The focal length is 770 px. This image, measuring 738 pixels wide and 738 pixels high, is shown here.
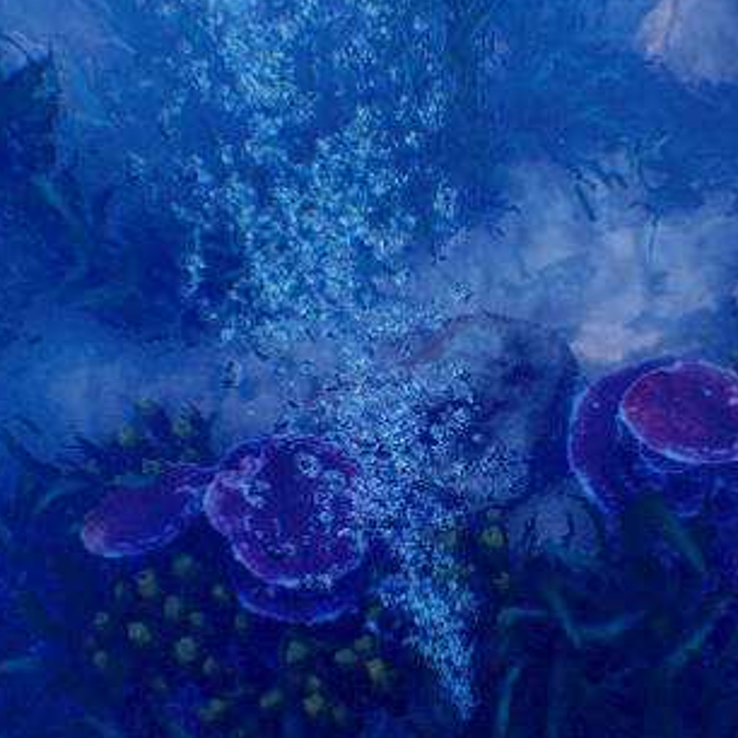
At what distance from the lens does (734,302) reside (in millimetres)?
6326

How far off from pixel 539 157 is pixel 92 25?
6.11m

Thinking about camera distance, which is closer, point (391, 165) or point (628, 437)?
point (628, 437)

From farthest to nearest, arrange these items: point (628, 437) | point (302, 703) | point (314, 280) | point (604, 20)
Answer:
1. point (604, 20)
2. point (314, 280)
3. point (628, 437)
4. point (302, 703)

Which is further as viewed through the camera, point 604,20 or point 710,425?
point 604,20

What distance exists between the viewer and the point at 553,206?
8.11m

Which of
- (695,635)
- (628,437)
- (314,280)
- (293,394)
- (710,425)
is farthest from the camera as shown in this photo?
(314,280)

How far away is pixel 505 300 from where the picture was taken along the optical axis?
7.47 metres

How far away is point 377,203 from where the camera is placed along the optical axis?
7.36 metres

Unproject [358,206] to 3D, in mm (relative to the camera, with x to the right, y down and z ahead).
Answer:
(-51, -1508, 7547)

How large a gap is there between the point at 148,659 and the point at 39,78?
12.9 feet

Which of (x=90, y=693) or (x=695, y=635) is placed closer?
(x=695, y=635)

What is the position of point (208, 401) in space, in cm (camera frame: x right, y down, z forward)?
(-134, 31, 694)

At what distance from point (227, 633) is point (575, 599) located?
243cm

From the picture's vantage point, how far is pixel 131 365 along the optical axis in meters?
7.16

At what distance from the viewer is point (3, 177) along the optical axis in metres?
6.27

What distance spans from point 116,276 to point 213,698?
12.1ft

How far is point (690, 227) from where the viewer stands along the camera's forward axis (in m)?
7.62

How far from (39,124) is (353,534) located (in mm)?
3784

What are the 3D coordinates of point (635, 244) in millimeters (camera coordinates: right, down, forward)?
(2748, -1252, 7722)

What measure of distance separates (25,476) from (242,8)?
5867 mm

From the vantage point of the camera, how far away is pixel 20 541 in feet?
19.9

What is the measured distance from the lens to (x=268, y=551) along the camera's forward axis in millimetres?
5071
